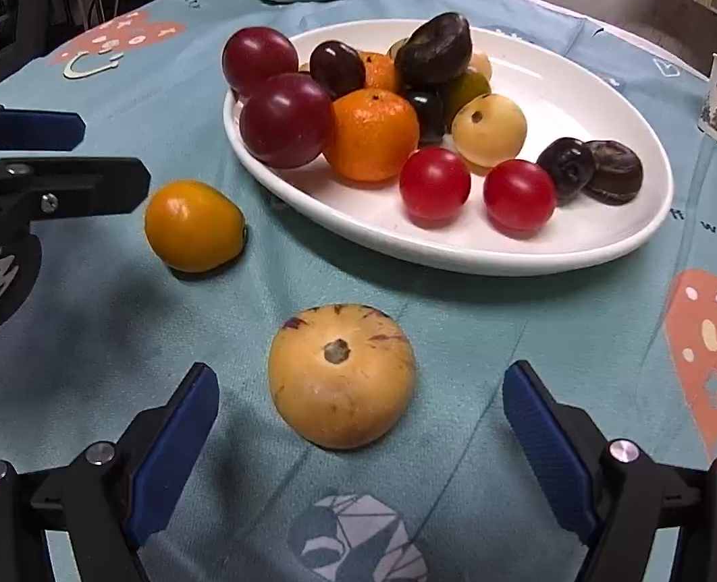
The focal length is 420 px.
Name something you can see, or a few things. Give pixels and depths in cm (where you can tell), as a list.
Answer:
- yellow melon-like fruit (342, 384): 11.4 cm
- plate (632, 228)
- orange fruit (194, 225): 14.5 cm

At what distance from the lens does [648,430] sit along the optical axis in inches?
5.09

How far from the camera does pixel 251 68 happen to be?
17.5 centimetres

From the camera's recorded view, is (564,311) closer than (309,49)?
Yes

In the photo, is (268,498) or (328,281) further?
(328,281)

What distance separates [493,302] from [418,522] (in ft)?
0.294

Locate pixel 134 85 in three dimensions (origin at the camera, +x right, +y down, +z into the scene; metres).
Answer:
(-0.174, -0.154, 0.256)

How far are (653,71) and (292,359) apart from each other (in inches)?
20.11

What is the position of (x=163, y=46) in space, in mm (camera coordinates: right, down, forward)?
(-179, -218, 298)

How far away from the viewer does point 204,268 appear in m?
0.156

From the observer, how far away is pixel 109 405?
5.03 inches

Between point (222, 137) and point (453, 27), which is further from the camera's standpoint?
point (222, 137)

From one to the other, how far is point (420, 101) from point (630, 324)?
14.9 cm

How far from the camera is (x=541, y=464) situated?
90 millimetres

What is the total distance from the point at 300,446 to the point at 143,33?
16.30 inches

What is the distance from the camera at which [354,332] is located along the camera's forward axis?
0.122 m

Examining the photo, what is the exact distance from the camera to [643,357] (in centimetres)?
14.7

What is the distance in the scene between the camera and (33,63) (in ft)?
0.954
